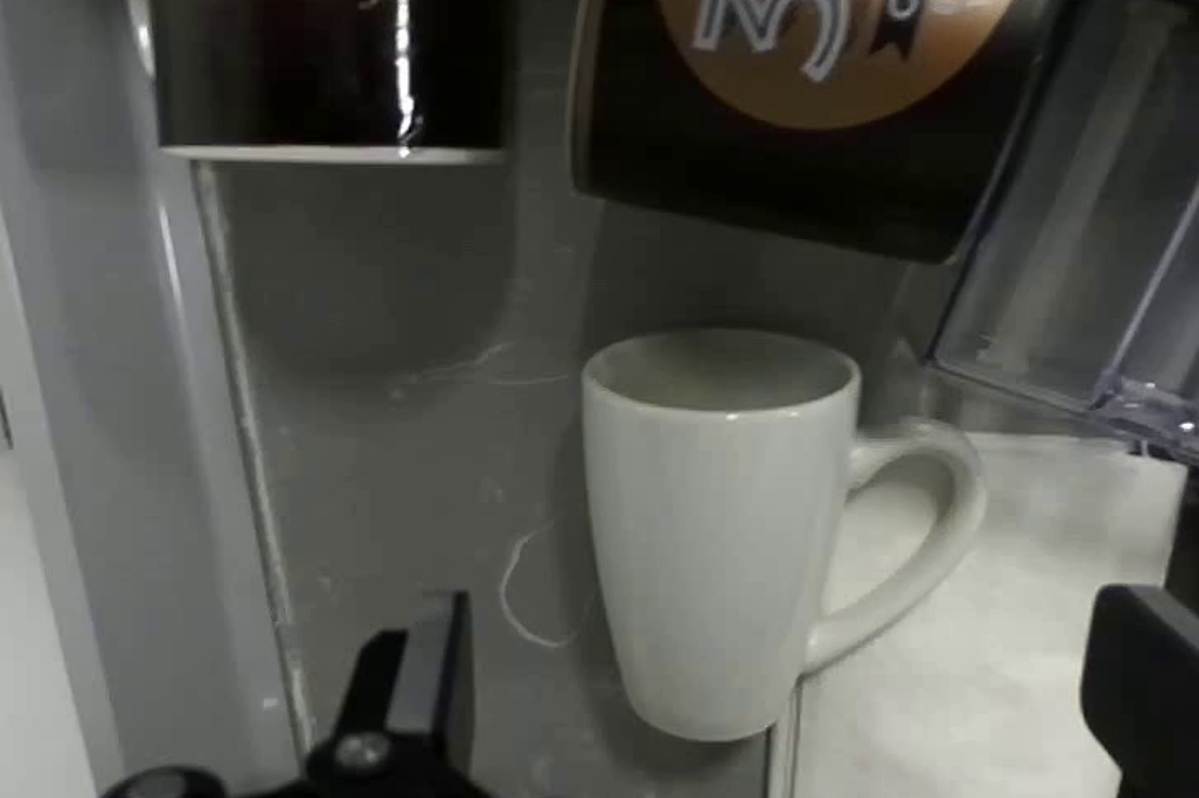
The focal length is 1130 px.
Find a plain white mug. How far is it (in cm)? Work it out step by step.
Position in the image: (724, 454)
Edges: (597, 550), (985, 497)
Span in pixels = √((985 − 597)² + (550 − 497)²) = 392 px
Actual span ≈ 10.2 cm
Distance = focal length × actual span ÷ span in pixels = 1130 × 10.2 ÷ 392 = 29.4 cm
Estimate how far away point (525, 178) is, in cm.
32.8
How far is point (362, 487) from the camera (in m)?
0.37
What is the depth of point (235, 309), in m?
0.36
